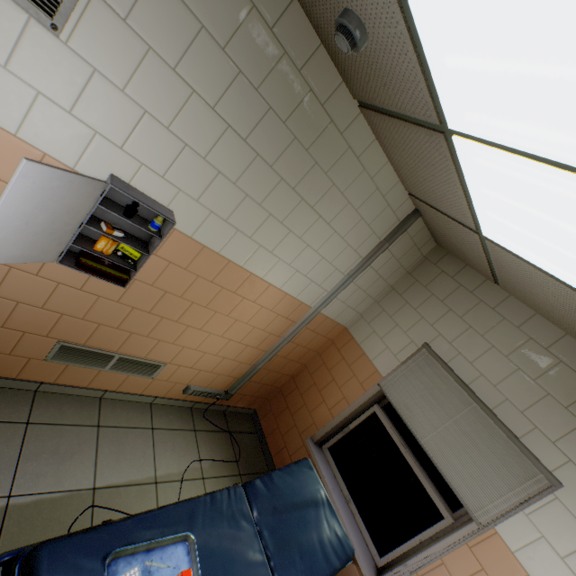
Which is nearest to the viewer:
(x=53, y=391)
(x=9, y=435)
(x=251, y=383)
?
(x=9, y=435)

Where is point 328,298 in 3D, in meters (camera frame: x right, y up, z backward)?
(0.44, -0.11, -3.09)

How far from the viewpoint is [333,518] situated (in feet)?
7.52

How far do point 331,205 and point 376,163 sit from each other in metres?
0.48

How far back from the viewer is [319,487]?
2.44 metres

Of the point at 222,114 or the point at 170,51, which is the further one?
the point at 222,114

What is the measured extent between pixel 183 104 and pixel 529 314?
10.3 feet

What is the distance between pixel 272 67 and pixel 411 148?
0.97m

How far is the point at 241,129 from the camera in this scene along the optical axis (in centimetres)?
178

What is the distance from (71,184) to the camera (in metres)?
1.37

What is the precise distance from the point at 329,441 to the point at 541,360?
2.21 metres

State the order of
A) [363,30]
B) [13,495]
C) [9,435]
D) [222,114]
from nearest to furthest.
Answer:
1. [363,30]
2. [222,114]
3. [13,495]
4. [9,435]

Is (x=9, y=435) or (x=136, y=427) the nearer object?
(x=9, y=435)

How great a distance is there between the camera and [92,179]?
143 centimetres

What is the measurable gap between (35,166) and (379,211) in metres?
2.39

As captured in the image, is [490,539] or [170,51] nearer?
[170,51]

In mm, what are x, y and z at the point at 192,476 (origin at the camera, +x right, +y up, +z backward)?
(-933, -1835, -2803)

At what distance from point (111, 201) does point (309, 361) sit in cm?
290

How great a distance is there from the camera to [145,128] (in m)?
1.59

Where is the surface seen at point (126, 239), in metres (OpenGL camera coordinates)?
(-1.01, 0.30, -1.81)

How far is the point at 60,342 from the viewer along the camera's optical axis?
7.22 ft

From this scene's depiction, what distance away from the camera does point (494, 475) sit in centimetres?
223

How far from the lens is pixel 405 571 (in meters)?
2.39
